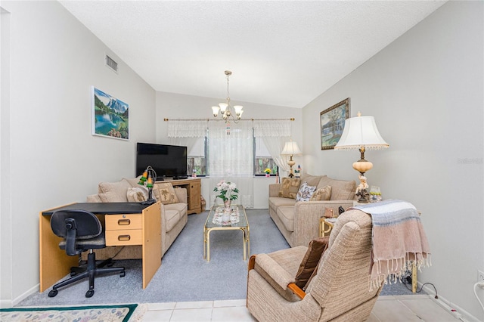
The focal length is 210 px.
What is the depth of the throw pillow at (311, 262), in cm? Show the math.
Endpoints: (327, 236), (301, 289)
Actual size ≈ 33.9 cm
Apparent size = √((327 − 301)² + (289 − 236)²) = 59 px
Depth = focal length × actual size ÷ apparent size = 210 × 33.9 ÷ 59 = 120.7 cm
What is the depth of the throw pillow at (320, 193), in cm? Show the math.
Endpoints: (310, 197), (330, 197)
Actual size ≈ 28.2 cm
Apparent size = 330 − 310 = 20 px
Depth = focal length × actual size ÷ apparent size = 210 × 28.2 ÷ 20 = 296.1 cm
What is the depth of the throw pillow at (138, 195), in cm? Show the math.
Endpoints: (126, 194), (147, 194)
Actual size ≈ 27.2 cm
Apparent size = 147 − 126 = 21 px
Depth = focal length × actual size ÷ apparent size = 210 × 27.2 ÷ 21 = 272.0 cm
